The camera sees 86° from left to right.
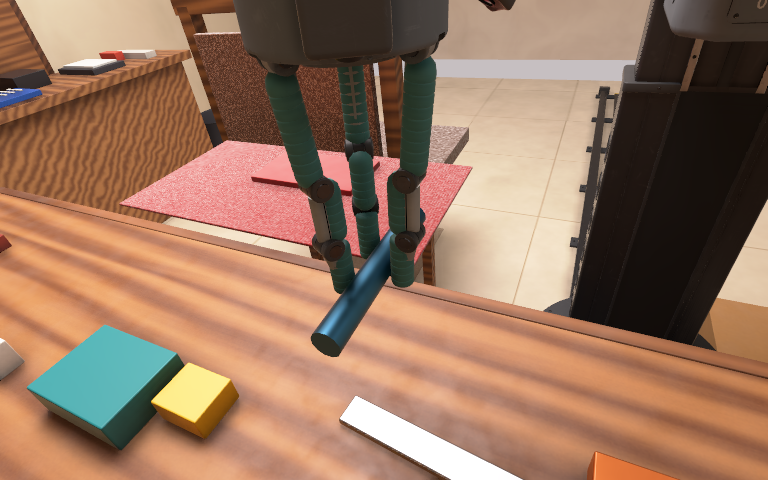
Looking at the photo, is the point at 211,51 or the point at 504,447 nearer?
the point at 504,447

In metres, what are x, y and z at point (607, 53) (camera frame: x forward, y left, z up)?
(3.721, -2.007, 1.675)

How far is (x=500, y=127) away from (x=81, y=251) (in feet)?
8.420

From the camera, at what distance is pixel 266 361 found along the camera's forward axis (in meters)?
0.463

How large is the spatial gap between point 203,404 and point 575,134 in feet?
8.823

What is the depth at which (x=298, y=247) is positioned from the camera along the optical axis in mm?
1901

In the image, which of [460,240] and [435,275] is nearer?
[435,275]

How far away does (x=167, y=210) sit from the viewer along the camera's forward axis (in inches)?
29.28

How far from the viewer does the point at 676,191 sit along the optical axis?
0.761 metres

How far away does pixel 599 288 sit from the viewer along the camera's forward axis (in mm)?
949

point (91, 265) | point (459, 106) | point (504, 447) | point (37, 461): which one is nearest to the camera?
point (504, 447)

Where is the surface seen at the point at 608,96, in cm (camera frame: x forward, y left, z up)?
(299.4, -162.2, 103.7)

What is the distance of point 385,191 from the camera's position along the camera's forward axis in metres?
0.719

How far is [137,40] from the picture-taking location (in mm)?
2688

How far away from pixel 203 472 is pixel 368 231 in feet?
0.895

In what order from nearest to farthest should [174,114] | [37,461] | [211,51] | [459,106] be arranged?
[37,461], [211,51], [174,114], [459,106]

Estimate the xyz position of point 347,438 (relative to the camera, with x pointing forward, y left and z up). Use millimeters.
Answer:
(382, 34, -183)

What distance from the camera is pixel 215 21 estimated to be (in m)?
3.199

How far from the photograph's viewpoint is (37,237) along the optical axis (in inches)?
29.01

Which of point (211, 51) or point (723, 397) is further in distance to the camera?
point (211, 51)

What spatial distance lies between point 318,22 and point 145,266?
611 millimetres

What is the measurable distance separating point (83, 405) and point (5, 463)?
9.6 centimetres

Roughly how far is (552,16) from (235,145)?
12.442ft
